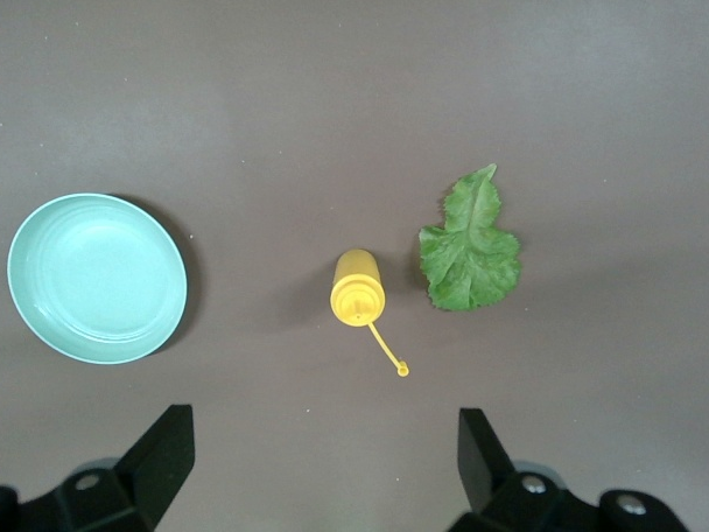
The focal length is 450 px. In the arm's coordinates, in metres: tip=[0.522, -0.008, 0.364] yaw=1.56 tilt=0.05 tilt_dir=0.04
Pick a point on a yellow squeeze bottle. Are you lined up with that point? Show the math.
Yellow squeeze bottle: at (358, 295)
Going straight down, the gripper lands at: (344, 273)
Gap right in the image ≈ 0.013 m
Gap up in the image ≈ -0.013 m
Image right, in the arm's axes = (cos(yaw), sin(yaw)) = (cos(1.56), sin(1.56)) = (0.011, 1.000)
Image up, in the arm's axes = (-sin(yaw), cos(yaw)) = (-1.000, 0.011)
Move = gap right × image right + gap up × image up = 0.013 × (0.011, 1.000) + (-0.013) × (-1.000, 0.011) = (0.013, 0.013) m
Goal = tip + move = (0.522, -0.008) + (0.013, 0.013) = (0.535, 0.005) m
Length of the move = √(0.013² + 0.013²) = 0.018 m
Lined up (within 0.02 m)? 0.018 < 0.02, so yes
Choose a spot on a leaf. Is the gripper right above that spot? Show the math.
Leaf: at (469, 257)
Going straight down, the gripper lands at: (344, 273)
Gap right in the image ≈ 0.141 m
Gap up in the image ≈ -0.005 m (measured parallel to the ground, though from here the point appears above the landing spot)
Image right, in the arm's axes = (cos(yaw), sin(yaw)) = (cos(1.56), sin(1.56)) = (0.011, 1.000)
Image up, in the arm's axes = (-sin(yaw), cos(yaw)) = (-1.000, 0.011)
Move = gap right × image right + gap up × image up = 0.141 × (0.011, 1.000) + (-0.005) × (-1.000, 0.011) = (0.007, 0.141) m
Goal = tip + move = (0.522, -0.008) + (0.007, 0.141) = (0.529, 0.133) m
Length of the move = √(0.007² + 0.141²) = 0.141 m
Lined up (within 0.02 m)? 0.141 ≥ 0.02, so no
